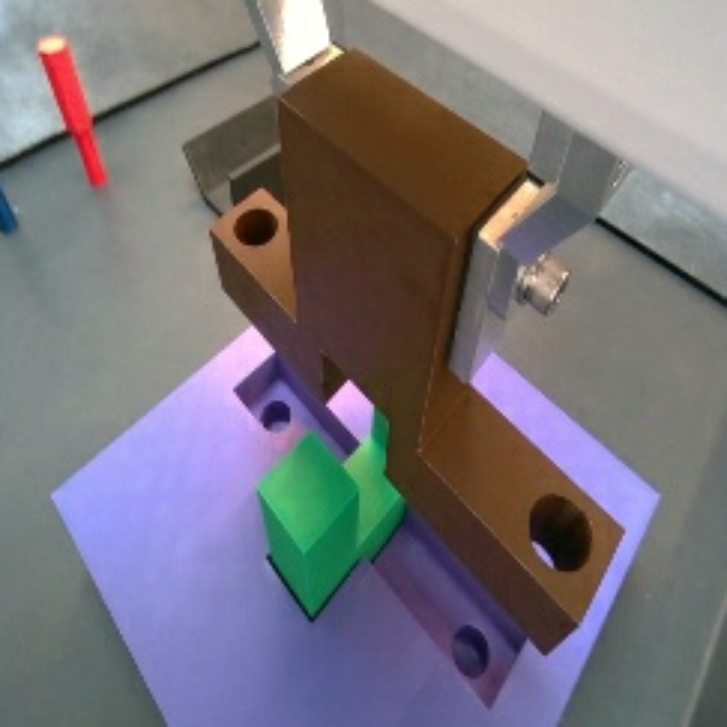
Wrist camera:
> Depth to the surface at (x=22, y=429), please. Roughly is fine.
approximately 32 cm
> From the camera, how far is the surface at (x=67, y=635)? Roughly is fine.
approximately 26 cm
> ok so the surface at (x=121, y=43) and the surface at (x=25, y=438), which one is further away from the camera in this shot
the surface at (x=121, y=43)
